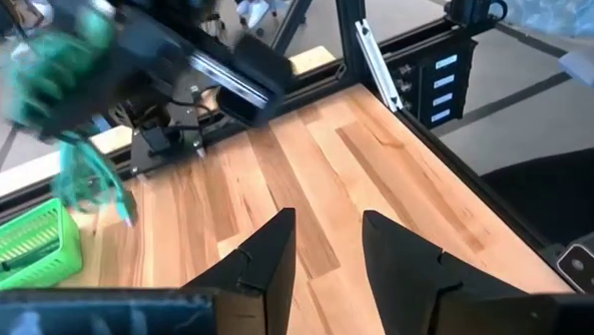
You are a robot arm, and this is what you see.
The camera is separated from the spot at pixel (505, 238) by 34.1cm.
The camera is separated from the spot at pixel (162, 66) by 17.9cm.
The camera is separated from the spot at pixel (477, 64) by 205.6cm.
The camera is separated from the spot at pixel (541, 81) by 180.4cm.
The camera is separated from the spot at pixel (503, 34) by 222.3cm.
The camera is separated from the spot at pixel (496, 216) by 36.0cm.
